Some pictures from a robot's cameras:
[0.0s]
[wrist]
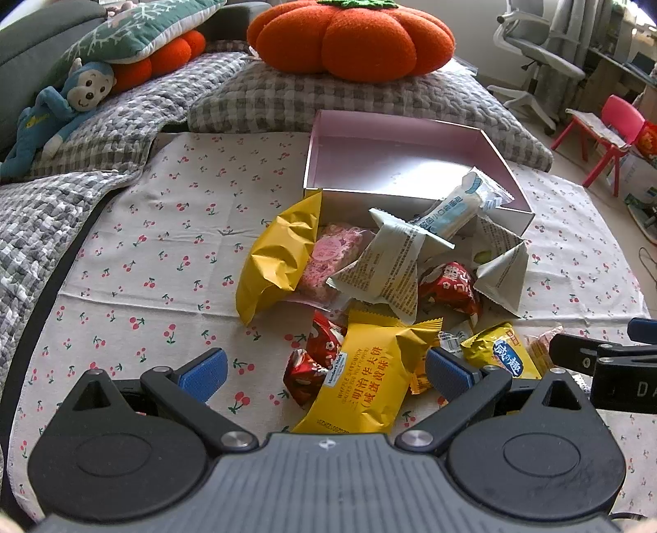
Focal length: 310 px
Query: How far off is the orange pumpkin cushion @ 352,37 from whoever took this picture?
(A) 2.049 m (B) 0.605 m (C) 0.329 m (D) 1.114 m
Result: (C) 0.329 m
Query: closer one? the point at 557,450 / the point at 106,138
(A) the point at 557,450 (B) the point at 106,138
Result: (A) the point at 557,450
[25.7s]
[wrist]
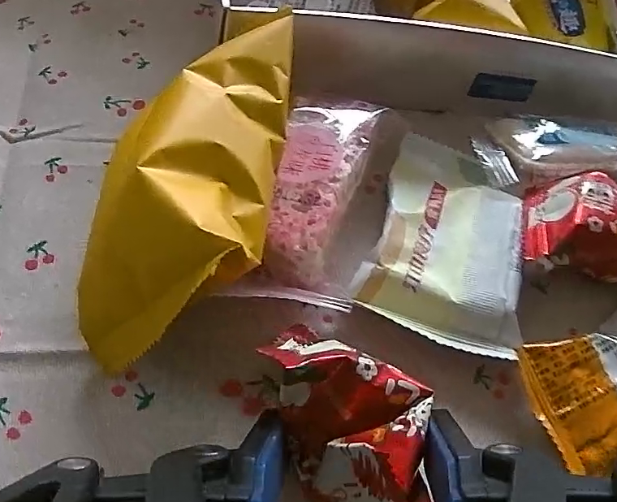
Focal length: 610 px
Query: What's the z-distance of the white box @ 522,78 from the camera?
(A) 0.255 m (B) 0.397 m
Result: (A) 0.255 m
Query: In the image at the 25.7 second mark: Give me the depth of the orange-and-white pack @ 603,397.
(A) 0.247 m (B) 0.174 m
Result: (B) 0.174 m
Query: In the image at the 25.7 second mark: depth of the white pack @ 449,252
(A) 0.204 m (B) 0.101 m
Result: (A) 0.204 m
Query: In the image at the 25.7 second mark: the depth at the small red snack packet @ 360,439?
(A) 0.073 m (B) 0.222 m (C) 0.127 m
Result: (C) 0.127 m
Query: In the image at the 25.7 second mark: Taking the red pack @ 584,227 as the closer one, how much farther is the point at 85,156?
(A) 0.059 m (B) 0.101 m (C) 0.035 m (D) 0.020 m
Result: (C) 0.035 m
